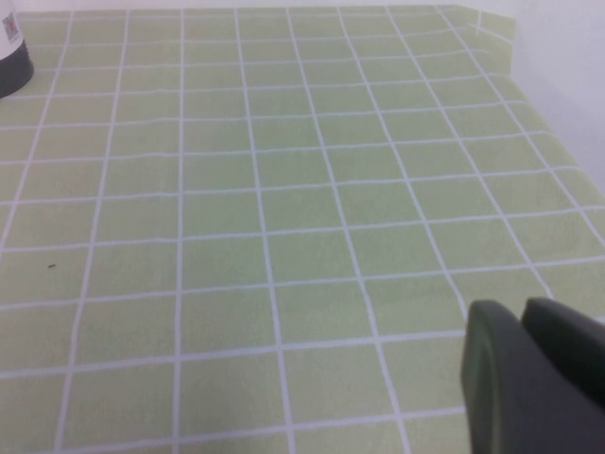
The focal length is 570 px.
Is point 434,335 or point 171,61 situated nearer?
point 434,335

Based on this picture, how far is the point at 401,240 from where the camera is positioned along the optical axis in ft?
1.127

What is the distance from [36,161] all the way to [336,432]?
0.267 m

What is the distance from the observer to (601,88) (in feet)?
1.442

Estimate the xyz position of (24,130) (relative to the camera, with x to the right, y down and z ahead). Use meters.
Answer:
(-0.190, -0.072, 0.404)

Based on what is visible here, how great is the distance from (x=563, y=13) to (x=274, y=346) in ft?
1.253

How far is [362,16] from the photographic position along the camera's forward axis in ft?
1.786

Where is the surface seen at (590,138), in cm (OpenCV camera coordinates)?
(23.0, -7.4, 44.7)

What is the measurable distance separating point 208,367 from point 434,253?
0.485ft

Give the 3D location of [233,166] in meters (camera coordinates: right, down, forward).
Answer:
(-0.042, -0.045, 0.386)

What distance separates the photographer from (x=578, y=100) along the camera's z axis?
458mm

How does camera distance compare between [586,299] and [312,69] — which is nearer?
[586,299]

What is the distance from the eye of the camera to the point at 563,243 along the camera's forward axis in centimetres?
34.8

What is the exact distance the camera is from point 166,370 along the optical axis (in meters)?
0.275

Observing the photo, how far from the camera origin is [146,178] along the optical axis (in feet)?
1.231

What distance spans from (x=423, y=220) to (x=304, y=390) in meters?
0.142

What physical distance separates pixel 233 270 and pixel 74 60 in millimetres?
266

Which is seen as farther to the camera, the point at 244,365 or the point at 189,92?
the point at 189,92

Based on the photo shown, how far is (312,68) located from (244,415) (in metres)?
0.312

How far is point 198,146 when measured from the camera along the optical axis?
401 mm

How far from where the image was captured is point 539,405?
76 mm
